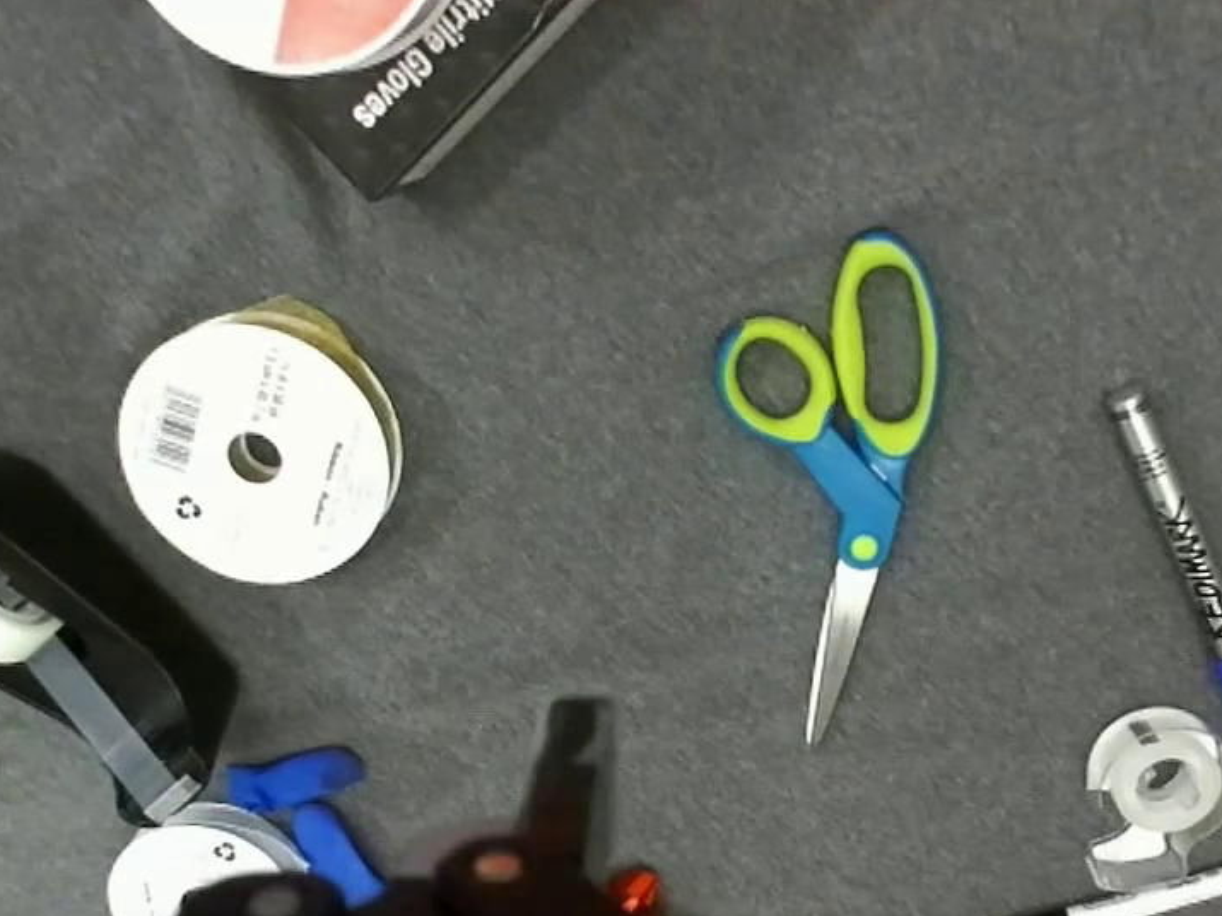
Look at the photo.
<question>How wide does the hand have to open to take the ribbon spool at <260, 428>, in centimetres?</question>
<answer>Maybe 10.6 cm.</answer>
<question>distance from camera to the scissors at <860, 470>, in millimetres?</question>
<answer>The depth is 478 mm.</answer>
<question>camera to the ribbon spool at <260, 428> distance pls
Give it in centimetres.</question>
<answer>The camera is 46.4 cm from the ribbon spool at <260, 428>.</answer>
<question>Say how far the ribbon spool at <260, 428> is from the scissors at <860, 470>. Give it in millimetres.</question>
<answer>The distance is about 224 mm.</answer>
